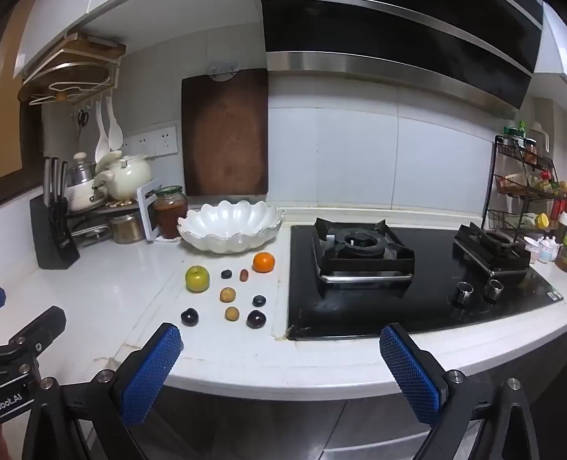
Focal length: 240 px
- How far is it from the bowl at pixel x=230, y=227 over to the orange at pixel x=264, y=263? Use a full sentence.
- A string stretched from the bowl at pixel x=230, y=227 to the orange at pixel x=264, y=263 would measure 263 mm.
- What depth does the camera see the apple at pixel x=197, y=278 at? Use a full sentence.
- The depth at the apple at pixel x=197, y=278 is 418 mm.
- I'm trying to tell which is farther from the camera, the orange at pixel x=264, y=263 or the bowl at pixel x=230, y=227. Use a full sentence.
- Depth comparison of the orange at pixel x=264, y=263 and the bowl at pixel x=230, y=227: the farther is the bowl.
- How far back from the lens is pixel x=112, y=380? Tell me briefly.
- The photo places pixel x=112, y=380 at a depth of 53 mm.
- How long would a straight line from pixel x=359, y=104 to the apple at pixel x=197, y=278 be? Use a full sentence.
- The 3D distance between pixel x=359, y=104 and the apple at pixel x=197, y=278 comes to 650 mm.
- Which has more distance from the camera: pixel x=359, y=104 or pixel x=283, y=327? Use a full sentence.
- Comparing pixel x=359, y=104 and pixel x=283, y=327, the more distant object is pixel x=359, y=104.
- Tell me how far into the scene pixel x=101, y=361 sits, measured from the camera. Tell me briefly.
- The depth at pixel x=101, y=361 is 252 mm.
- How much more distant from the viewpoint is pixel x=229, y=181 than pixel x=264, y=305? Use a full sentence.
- The front-to-back separation from pixel x=264, y=305 back to pixel x=229, y=181 is 322 mm.
